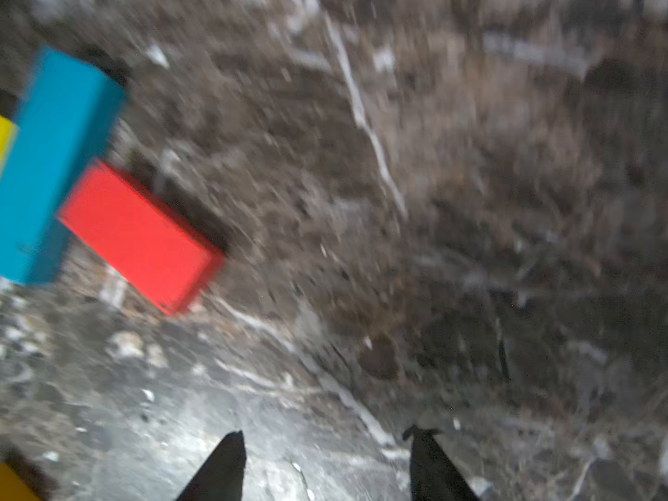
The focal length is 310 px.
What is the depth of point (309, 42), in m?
0.14
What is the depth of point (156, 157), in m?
0.14
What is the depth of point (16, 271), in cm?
12.9
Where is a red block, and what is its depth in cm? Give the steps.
Location: (120, 220)
Edges: (76, 184), (201, 288)
Size in pixels = √((201 − 76)² + (288 − 184)²) = 163 px
True size ≈ 6.5 cm
Distance from the camera = focal length × true size ÷ size in pixels = 310 × 6.5 ÷ 163 = 12.4 cm
